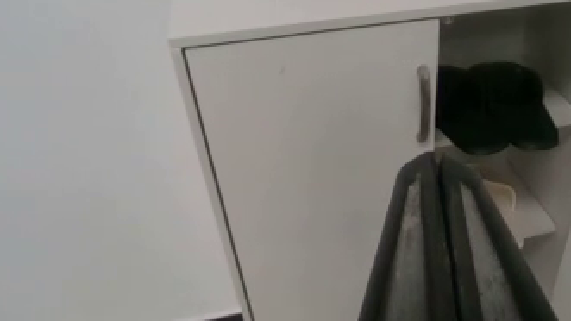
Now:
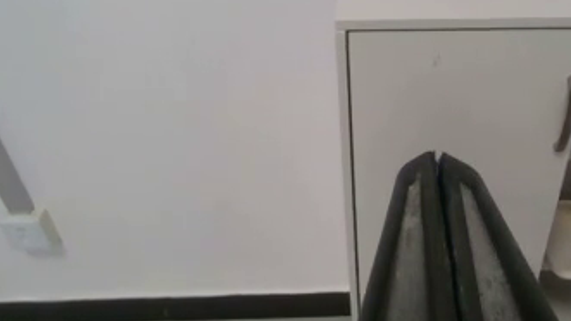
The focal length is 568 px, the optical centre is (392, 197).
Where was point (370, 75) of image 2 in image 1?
[215, 90]
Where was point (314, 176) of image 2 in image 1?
[193, 200]
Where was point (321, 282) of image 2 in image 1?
[216, 306]
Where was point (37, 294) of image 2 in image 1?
out of view
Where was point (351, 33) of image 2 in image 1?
[187, 50]
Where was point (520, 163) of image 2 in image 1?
[387, 158]
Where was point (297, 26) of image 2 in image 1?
[144, 47]
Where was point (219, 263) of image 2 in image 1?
[106, 305]
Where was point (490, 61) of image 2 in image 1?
[337, 61]
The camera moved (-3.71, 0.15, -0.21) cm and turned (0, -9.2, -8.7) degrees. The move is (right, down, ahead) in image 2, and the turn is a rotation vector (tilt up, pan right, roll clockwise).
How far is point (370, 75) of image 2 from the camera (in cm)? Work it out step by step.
In image 1: (215, 90)
Lens distortion: small
With the camera's turn undone = (215, 90) rotated by (0, 9.2, 8.7) degrees = (328, 76)
Disparity in x = 328 - 370 = -42 px
Pixels from centre = 328 - 392 = -64 px
Depth = (focal length · move right - pixels from centre · move ahead) / disparity = (568 · (-3.71) - (-64) · (-0.21)) / (-42) = (-2107.28 - 13.44) / (-42) = -2120.72 / (-42) = 50.5 cm
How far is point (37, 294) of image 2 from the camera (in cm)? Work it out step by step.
In image 1: out of view, so can't triangulate
Depth by eye ≈ 104.5 cm
